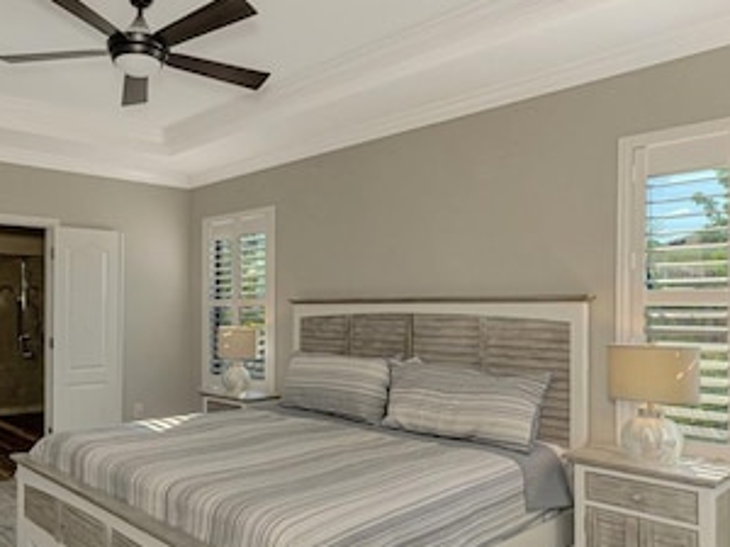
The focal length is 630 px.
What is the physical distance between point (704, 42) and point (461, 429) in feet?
7.06

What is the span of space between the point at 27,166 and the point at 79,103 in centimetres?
98

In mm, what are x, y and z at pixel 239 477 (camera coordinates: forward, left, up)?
(2523, 531, -851)

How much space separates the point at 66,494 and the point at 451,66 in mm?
3017

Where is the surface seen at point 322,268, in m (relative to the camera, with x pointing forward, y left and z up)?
(4.98, 0.38, 0.03)

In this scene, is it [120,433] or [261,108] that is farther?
[261,108]

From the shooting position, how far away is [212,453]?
9.42 ft

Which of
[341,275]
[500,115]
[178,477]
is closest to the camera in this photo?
[178,477]

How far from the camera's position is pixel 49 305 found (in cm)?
486

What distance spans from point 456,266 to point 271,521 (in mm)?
2491

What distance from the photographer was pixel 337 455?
3020 millimetres

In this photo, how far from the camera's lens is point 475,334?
159 inches

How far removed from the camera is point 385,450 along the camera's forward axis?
3.15 metres

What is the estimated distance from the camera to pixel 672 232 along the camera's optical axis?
11.7 feet

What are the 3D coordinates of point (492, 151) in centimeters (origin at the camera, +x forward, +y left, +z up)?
(413, -69, 72)

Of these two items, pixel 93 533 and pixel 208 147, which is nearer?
pixel 93 533

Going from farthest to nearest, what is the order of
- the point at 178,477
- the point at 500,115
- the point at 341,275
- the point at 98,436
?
the point at 341,275 → the point at 500,115 → the point at 98,436 → the point at 178,477

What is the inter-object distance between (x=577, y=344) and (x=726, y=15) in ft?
5.35

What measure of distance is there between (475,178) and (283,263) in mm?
1786

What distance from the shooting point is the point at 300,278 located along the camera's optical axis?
202 inches

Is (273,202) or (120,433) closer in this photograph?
(120,433)

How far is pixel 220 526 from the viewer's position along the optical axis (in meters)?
2.15

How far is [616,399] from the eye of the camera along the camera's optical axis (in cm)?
353
